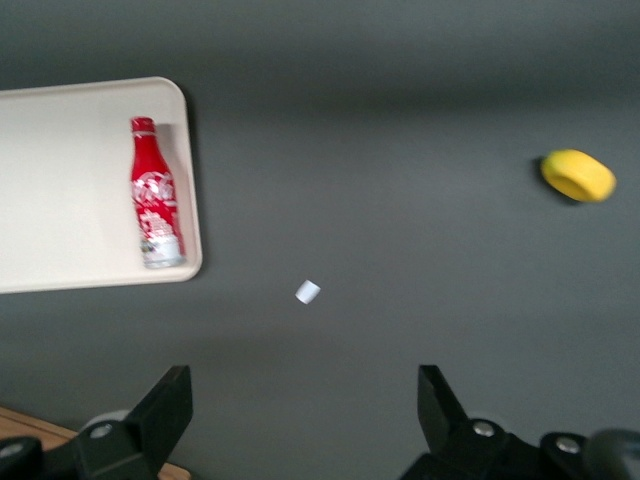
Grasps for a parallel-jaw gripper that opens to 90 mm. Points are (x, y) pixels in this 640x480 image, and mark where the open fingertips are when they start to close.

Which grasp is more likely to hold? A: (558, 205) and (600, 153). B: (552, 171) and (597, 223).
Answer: A

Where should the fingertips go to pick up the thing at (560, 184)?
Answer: [[553, 148], [595, 203]]

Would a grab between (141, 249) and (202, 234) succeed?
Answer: No

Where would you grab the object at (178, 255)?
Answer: [[131, 205], [188, 193]]

